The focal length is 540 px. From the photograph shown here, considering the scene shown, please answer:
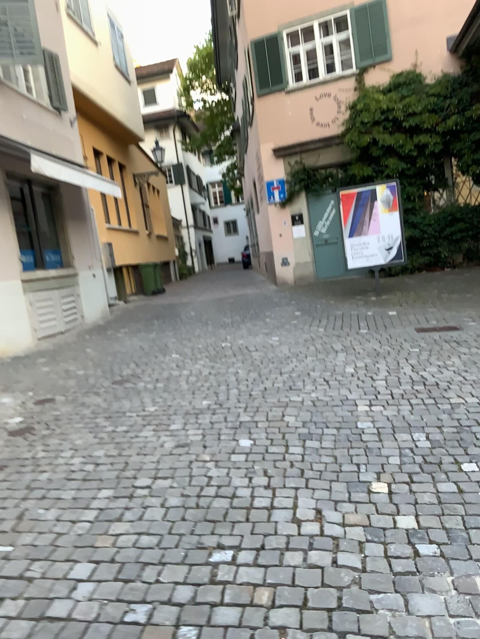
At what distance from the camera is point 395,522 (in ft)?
7.96

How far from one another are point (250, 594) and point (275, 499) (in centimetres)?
73

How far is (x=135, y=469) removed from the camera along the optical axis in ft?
10.3

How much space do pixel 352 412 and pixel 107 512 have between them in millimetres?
1890

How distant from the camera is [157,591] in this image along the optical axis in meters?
2.03

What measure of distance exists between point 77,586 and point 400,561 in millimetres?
1279

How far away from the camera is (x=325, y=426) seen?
359 centimetres

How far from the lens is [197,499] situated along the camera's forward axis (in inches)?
107

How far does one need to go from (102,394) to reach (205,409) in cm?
114

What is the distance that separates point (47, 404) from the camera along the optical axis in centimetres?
468

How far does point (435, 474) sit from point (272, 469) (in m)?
0.87

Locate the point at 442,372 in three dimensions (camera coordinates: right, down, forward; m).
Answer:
(1.74, 0.51, 4.57)

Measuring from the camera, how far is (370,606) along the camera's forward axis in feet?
6.10

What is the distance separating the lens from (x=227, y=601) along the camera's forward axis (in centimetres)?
193

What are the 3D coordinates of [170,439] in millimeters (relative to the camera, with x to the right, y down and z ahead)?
(-461, 850, 3582)

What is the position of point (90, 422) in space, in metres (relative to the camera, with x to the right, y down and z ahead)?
(-1.15, 0.84, 4.12)

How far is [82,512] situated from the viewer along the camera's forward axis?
2.70m
